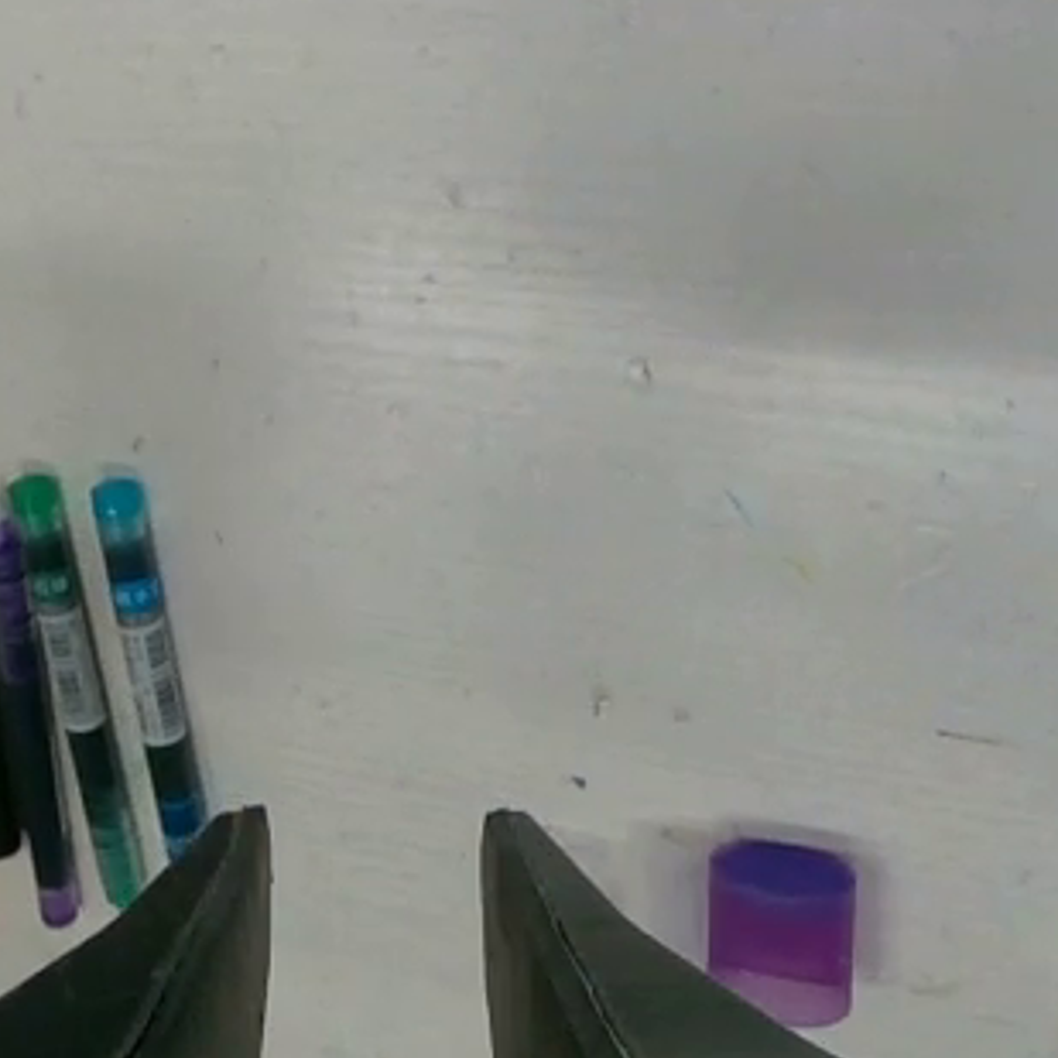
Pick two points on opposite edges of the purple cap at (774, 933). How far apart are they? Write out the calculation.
Actual span ≈ 2.6 cm
Endpoints: (710, 933), (854, 933)
Span in the image = 854 - 710 = 144 px
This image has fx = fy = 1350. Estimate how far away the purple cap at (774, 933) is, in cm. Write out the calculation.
Distance from the camera = focal length · actual span / span in the image = 1350 · 2.6 / 144 = 24.4 cm
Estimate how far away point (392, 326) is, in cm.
23.1
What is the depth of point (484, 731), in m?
0.266
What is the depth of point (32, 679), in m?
0.302
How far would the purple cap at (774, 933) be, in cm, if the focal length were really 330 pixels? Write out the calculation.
Distance from the camera = focal length · actual span / span in the image = 330 · 2.6 / 144 = 6.0 cm
